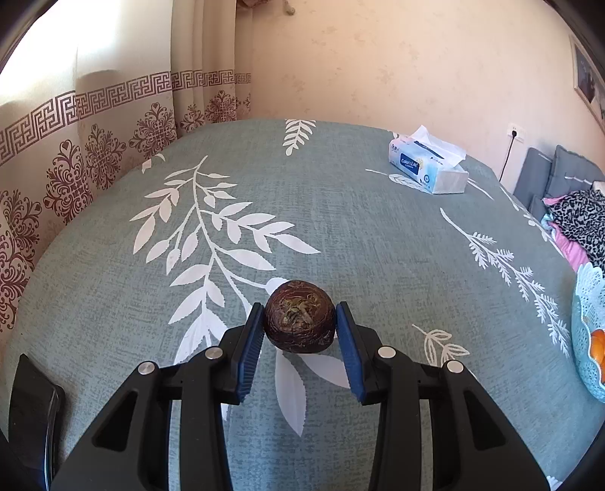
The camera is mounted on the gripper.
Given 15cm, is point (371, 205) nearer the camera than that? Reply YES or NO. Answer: NO
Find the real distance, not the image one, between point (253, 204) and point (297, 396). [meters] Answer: 0.198m
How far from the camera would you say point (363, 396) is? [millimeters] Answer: 61mm
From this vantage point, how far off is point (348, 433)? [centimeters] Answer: 9.7cm
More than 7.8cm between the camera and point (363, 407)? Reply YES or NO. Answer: YES
